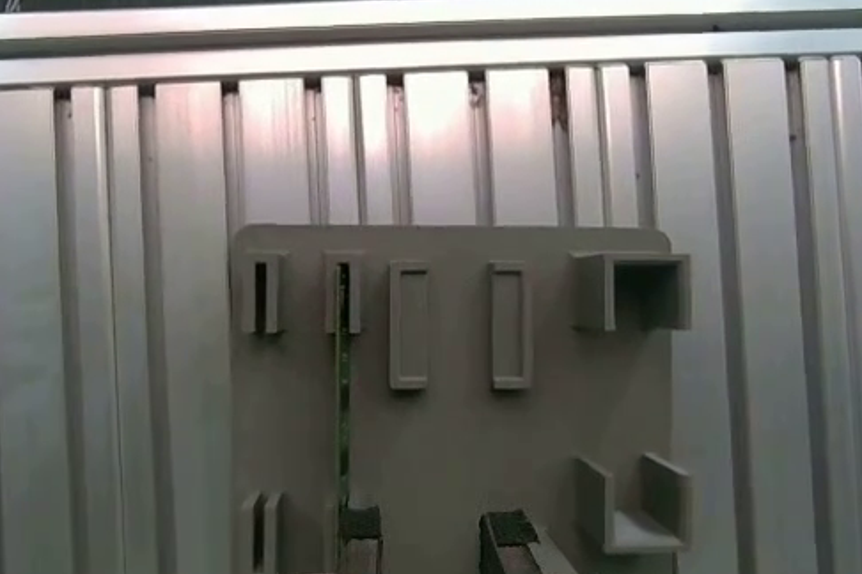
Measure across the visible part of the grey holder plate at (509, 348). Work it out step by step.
Actual span ≈ 20.3 cm
Edge pixels: (235, 455), (667, 455)
Apparent span = 667 - 235 = 432 px
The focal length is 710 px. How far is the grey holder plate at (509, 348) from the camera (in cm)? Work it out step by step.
Depth = focal length · actual span / apparent span = 710 · 20.3 / 432 = 33.4 cm
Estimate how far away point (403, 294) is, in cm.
32.0
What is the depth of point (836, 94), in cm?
34.8
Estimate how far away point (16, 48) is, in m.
0.334
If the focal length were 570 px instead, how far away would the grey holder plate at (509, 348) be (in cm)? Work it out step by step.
Depth = focal length · actual span / apparent span = 570 · 20.3 / 432 = 26.8 cm
